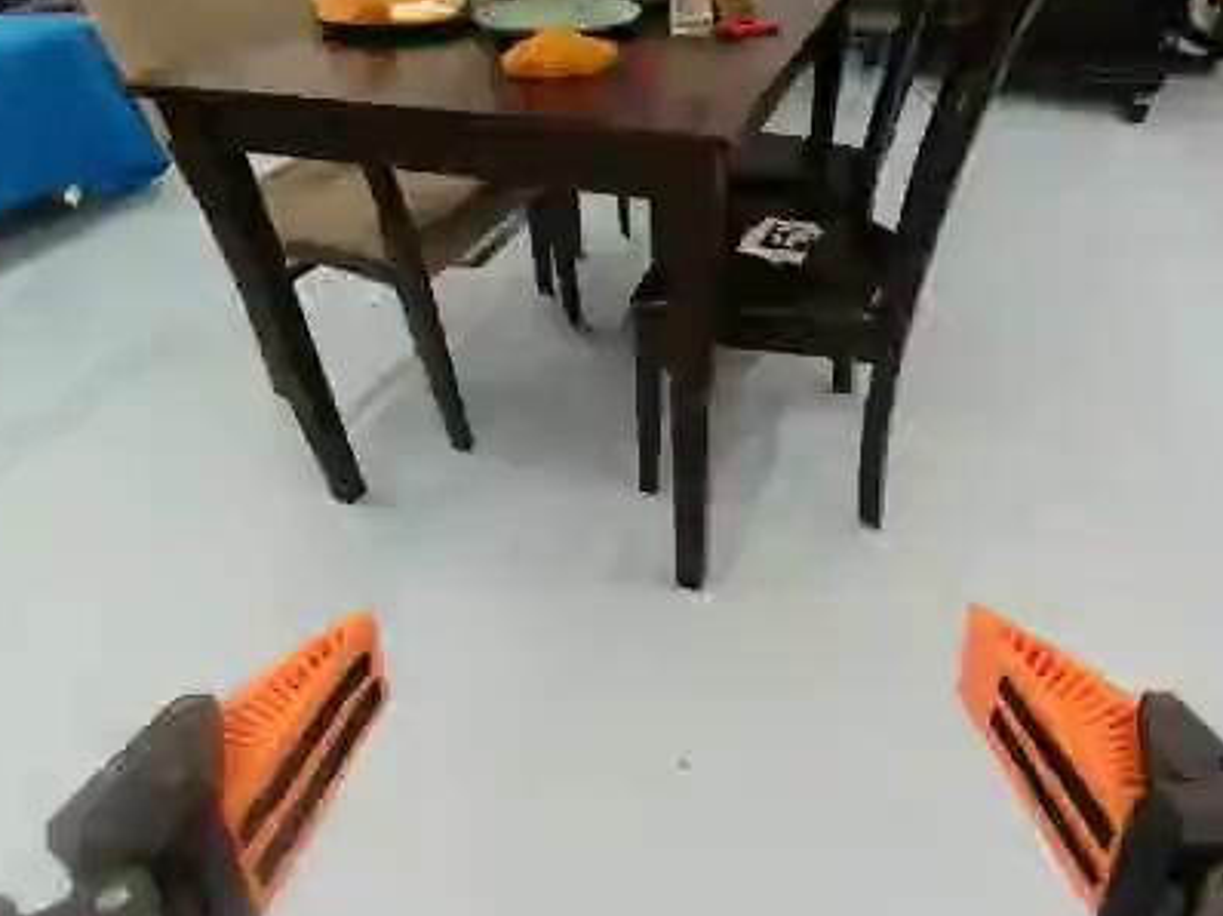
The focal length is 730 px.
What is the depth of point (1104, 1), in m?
2.952
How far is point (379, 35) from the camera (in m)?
1.066
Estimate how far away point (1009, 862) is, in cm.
88.7
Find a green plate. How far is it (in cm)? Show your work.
Position in the image: (496, 16)
Endpoints: (474, 17), (640, 11)
Size in pixels = √((640 - 474)² + (17 - 11)²) = 166 px
True size ≈ 25.0 cm
Distance from the camera = focal length · true size / size in pixels = 730 · 25.0 / 166 = 109.9 cm
